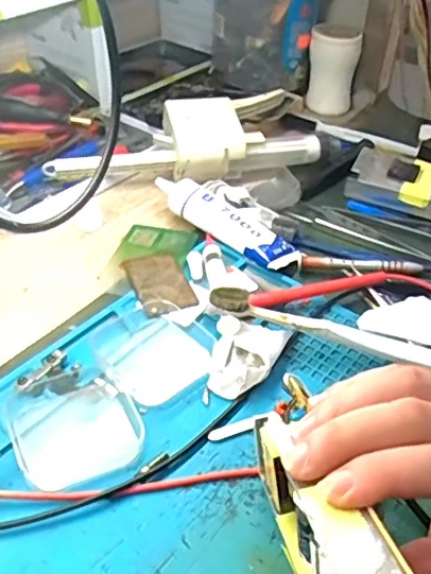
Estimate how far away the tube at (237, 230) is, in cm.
47.4
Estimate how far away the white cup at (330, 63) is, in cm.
66.2
